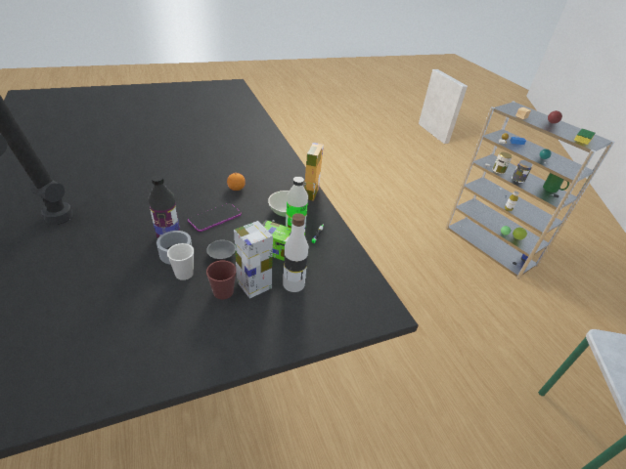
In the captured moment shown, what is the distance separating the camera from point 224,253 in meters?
1.15

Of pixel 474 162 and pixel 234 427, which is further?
pixel 474 162

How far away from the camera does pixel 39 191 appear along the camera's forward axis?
1.13 meters

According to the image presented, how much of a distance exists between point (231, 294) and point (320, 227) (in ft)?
1.25

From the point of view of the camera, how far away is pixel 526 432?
1698mm

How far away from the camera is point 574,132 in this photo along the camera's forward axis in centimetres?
203.8

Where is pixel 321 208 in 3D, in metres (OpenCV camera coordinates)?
(0.029, -0.089, 1.369)

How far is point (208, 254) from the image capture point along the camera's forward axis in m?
1.12

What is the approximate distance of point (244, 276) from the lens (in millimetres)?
1012

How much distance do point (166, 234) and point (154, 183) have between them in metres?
0.15

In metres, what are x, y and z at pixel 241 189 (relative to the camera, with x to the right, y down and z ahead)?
(-0.254, -0.160, 1.399)

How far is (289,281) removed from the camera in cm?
104.5

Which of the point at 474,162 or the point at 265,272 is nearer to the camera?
the point at 265,272

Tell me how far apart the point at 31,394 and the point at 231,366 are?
39.5cm

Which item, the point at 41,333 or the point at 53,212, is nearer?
the point at 41,333

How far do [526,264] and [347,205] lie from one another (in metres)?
1.21

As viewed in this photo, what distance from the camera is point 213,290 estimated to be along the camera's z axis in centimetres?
100.9
